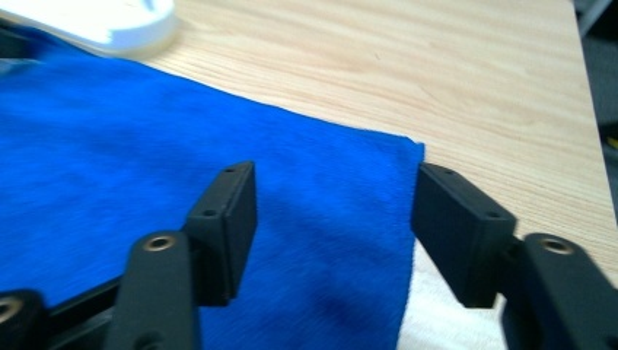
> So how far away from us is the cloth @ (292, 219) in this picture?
Estimated at 15.4 centimeters.
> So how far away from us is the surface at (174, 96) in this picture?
Estimated at 20.1 centimeters.
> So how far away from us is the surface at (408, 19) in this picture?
Estimated at 28.6 centimeters.
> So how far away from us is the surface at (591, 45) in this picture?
Estimated at 154.8 centimeters.
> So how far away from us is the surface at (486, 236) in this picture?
Estimated at 7.2 centimeters.
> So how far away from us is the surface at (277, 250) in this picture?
Estimated at 14.5 centimeters.
